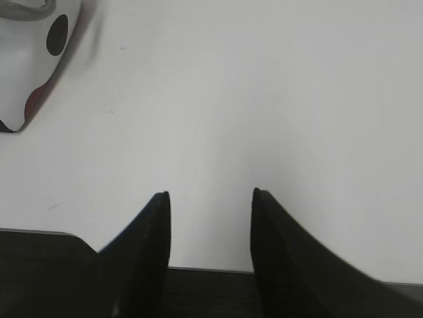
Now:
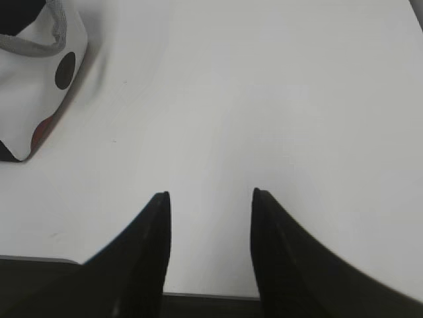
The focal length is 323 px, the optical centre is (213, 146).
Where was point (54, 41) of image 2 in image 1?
[43, 3]
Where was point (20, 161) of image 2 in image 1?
[14, 131]
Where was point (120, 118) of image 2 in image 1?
[117, 88]
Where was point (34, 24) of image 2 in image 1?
out of view
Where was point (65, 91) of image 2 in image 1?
[58, 57]
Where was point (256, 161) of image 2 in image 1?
[258, 134]
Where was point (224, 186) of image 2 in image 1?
[225, 160]
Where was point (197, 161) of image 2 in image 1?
[197, 134]
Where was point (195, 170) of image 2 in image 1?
[195, 143]
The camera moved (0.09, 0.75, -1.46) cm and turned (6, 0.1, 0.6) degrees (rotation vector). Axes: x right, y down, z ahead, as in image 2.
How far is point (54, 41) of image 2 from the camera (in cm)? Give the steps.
In image 1: (43, 3)
Lens distortion: small
With the camera's turn undone = (43, 3) rotated by (-6, -0.1, -0.6) degrees = (48, 43)
Shift in x = 48 - 54 = -6 px, too small to triangulate
Estimated depth ≈ 36.3 cm
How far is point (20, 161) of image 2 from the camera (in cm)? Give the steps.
In image 1: (14, 131)
Lens distortion: small
With the camera's turn undone = (14, 131) rotated by (-6, -0.1, -0.6) degrees = (13, 167)
Shift in x = 13 - 20 = -7 px, too small to triangulate
Estimated depth ≈ 39.1 cm
